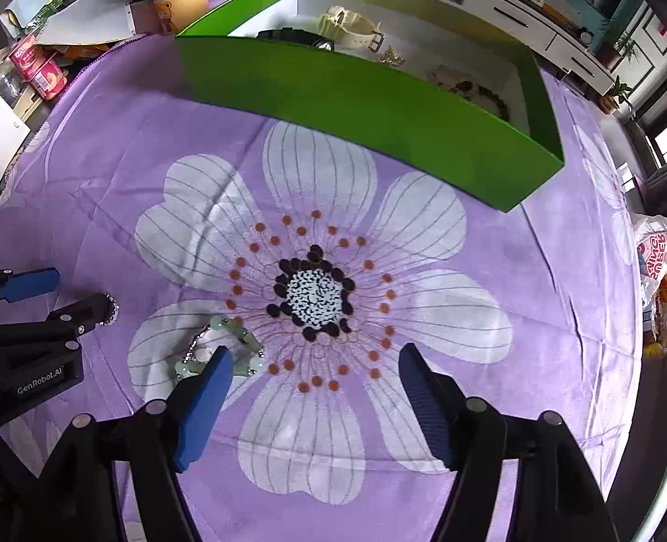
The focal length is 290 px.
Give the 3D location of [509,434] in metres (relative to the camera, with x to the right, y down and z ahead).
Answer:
(0.054, 0.049, 0.064)

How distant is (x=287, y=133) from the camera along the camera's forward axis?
192 millimetres

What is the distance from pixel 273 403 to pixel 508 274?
0.178 m

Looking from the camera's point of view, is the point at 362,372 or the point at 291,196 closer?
the point at 362,372

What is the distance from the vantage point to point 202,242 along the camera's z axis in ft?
0.538

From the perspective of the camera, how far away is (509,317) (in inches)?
6.74

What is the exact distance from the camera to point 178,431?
0.203 feet

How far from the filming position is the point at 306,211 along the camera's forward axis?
0.577 ft

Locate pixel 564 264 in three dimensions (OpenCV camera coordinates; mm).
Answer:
(201, -7, 189)

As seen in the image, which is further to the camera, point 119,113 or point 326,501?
point 119,113

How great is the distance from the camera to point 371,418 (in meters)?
0.147

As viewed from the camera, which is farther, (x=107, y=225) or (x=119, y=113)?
(x=119, y=113)

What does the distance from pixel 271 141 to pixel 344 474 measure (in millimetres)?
224

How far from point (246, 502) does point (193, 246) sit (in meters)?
0.164

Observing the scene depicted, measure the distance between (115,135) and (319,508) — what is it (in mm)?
330

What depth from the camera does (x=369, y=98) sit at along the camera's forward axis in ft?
0.490

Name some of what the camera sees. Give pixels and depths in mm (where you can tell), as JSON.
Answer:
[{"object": "green bead bracelet", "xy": [240, 332]}, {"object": "green box", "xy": [368, 108], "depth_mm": 158}, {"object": "cream watch", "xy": [349, 27]}]

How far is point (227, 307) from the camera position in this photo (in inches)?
6.13
